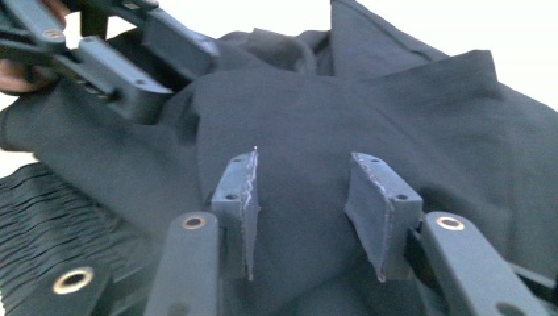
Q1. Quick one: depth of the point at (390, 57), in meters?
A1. around 0.173 meters

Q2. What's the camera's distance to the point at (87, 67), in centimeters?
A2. around 12.2 centimeters

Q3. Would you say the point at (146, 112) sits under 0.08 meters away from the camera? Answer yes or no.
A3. no

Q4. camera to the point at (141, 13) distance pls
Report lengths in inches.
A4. around 6.3 inches

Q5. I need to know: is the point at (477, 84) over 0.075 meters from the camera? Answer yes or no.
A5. yes

